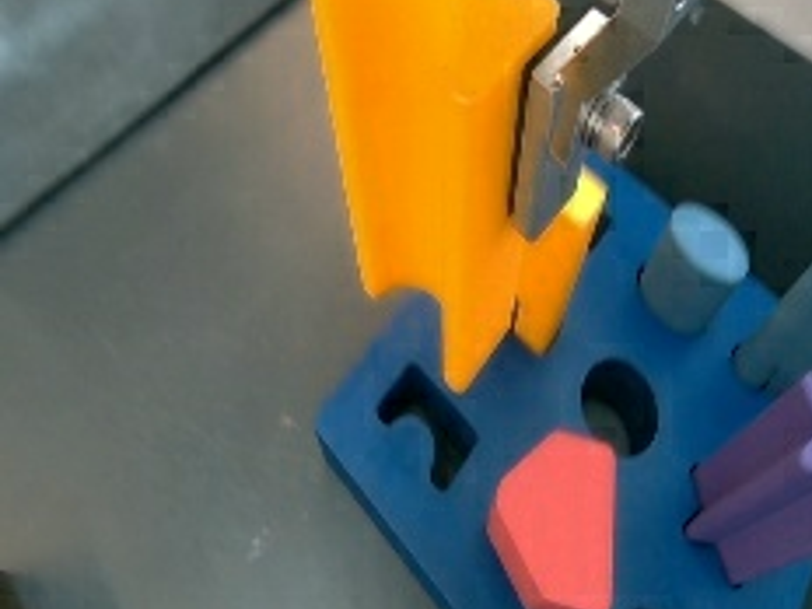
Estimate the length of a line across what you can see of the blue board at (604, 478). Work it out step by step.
Physical span ≈ 18.9 cm
Edges: (443, 603), (734, 379)
Apparent span = √((734 − 443)² + (603 − 379)²) = 367 px
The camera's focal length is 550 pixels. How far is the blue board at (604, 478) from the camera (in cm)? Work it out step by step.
Depth = focal length × physical span / apparent span = 550 × 18.9 / 367 = 28.3 cm
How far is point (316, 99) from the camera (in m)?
0.46
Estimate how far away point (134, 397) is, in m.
0.35
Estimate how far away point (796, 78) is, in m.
0.33
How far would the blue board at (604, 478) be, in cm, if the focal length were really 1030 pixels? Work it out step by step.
Depth = focal length × physical span / apparent span = 1030 × 18.9 / 367 = 53.0 cm
